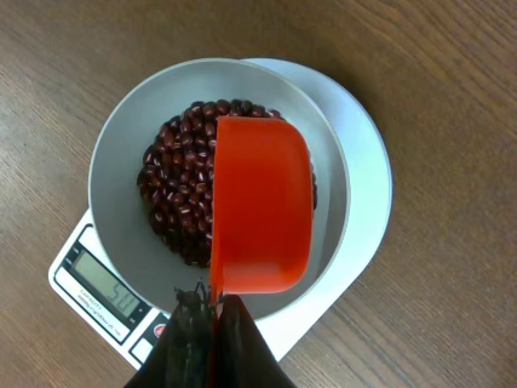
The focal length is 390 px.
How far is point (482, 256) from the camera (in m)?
0.23
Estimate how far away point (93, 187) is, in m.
0.19
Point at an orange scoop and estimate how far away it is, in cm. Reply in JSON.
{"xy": [262, 183], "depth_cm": 10.9}
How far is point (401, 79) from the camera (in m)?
0.24
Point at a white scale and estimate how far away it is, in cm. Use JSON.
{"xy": [127, 321], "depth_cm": 26.0}
